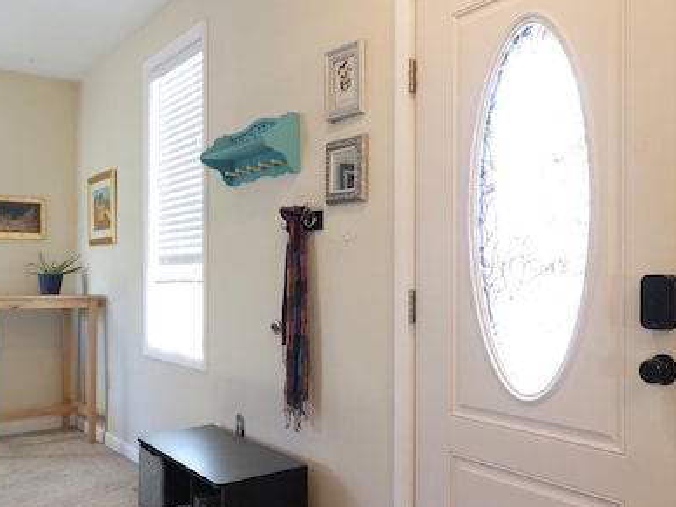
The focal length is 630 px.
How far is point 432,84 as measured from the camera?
1989 mm

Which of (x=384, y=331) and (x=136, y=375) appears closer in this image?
(x=384, y=331)

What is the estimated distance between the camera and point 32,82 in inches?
200

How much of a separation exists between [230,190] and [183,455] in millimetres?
1241

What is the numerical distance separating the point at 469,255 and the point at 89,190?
3789 mm

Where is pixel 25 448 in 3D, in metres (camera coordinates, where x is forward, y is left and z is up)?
(4.38, 2.09, -1.32)

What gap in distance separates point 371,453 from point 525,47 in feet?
4.61

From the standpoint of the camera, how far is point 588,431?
4.87ft

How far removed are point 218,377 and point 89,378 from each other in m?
1.71

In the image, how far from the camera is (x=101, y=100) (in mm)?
4754

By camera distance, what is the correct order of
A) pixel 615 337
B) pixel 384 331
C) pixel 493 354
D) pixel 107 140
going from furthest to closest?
pixel 107 140, pixel 384 331, pixel 493 354, pixel 615 337

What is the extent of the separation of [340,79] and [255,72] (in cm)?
72

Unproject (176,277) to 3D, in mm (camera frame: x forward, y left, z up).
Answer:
(3665, 905, -144)

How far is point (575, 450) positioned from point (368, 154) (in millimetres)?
1211

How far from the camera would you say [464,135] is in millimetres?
1874

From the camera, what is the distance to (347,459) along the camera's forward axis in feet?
7.47

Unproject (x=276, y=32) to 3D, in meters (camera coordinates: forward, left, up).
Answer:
(2.79, 0.26, 0.95)

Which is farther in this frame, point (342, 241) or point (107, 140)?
point (107, 140)

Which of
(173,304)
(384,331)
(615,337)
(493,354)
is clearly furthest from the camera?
(173,304)

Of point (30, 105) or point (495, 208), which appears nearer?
point (495, 208)

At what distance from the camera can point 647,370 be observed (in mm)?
1324

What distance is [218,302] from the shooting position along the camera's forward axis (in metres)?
3.18

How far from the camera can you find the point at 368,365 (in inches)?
86.6
